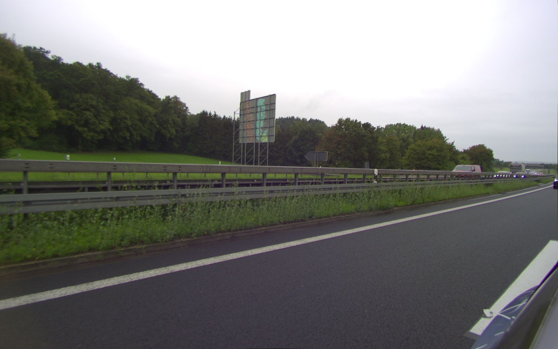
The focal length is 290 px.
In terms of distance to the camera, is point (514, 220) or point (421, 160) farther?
point (421, 160)

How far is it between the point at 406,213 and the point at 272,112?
17.3 m

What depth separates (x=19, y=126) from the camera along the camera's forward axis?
2077cm

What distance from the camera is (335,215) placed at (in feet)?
29.9

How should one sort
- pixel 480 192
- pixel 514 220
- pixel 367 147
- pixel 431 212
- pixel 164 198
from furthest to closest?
pixel 367 147 > pixel 480 192 > pixel 431 212 > pixel 514 220 > pixel 164 198

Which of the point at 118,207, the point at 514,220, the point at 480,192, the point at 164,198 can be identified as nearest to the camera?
the point at 118,207

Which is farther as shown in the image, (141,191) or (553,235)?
(553,235)

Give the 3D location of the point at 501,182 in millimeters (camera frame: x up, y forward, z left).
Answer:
(-897, 24459, -19214)

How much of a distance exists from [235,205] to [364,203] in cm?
489

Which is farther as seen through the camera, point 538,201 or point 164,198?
point 538,201

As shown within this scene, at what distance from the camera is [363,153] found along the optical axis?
2006 inches

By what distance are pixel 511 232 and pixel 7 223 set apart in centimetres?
1044

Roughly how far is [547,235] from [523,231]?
0.46m

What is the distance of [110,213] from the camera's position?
5.08 meters

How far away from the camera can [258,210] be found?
757 centimetres

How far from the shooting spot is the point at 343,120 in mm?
50161

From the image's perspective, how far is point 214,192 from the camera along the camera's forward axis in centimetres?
706

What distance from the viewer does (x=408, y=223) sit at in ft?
27.8

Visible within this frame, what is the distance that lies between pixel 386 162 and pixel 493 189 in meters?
33.2

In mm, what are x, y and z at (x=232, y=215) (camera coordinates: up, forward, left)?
(-1015, 6840, 1019)

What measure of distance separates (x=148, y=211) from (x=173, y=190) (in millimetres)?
667

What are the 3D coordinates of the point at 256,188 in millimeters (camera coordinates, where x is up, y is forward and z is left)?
(-440, 7807, 513)

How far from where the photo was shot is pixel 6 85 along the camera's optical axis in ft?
65.7
